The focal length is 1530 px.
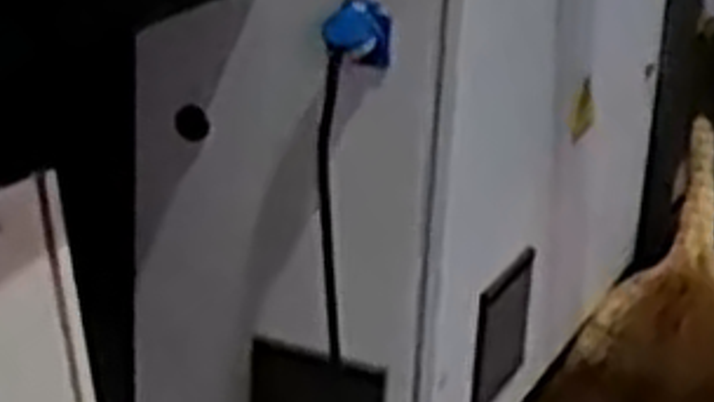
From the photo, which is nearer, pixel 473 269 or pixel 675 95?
pixel 473 269

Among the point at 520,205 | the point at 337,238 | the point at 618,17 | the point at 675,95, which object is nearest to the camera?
the point at 337,238

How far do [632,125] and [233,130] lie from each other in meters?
0.712

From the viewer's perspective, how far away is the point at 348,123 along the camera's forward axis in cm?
139.5

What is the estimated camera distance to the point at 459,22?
135.3 centimetres

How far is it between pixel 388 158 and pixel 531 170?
278 millimetres

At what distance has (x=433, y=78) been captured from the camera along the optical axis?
1.381m

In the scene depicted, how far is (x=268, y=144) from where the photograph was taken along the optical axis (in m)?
1.521

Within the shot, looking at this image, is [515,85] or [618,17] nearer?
[515,85]

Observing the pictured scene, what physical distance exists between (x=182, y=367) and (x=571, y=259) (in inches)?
19.25

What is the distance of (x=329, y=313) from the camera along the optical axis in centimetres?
147.5

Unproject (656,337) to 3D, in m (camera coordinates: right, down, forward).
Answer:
(0.386, 0.176, 1.955)

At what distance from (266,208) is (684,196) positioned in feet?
2.628

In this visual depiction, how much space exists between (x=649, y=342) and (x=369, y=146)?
0.698 metres

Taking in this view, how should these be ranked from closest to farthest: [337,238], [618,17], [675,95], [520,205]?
[337,238], [520,205], [618,17], [675,95]

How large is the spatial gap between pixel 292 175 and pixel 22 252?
27.2cm

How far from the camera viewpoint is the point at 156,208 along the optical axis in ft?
5.106

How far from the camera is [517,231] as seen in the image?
1627 millimetres

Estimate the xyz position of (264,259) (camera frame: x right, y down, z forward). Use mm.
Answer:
(-93, 59, 1544)

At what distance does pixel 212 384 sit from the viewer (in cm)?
172.3

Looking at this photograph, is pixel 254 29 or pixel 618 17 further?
pixel 618 17

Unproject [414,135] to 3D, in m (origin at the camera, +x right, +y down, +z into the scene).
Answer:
(0.053, -0.061, 1.408)

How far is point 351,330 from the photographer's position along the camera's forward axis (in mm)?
1479
